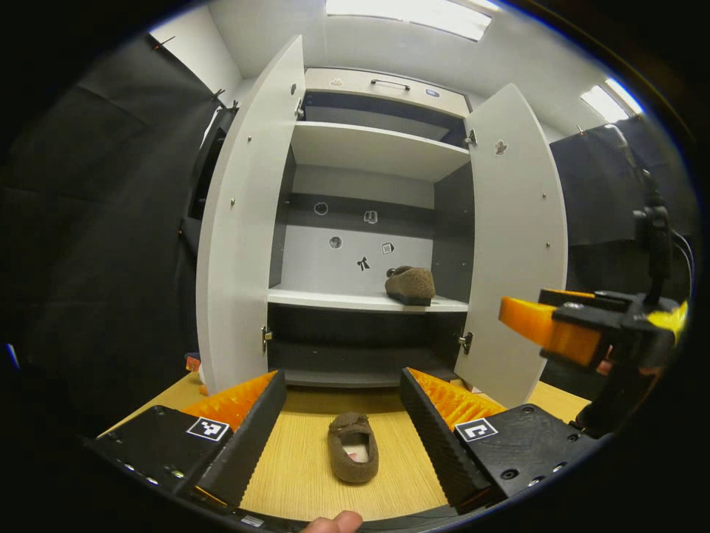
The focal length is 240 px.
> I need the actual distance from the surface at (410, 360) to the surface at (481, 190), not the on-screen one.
about 52 cm
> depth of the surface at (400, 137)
about 49 cm
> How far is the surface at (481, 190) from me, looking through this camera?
about 48 cm
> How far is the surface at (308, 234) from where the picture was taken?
about 76 cm
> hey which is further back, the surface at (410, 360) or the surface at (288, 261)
the surface at (288, 261)
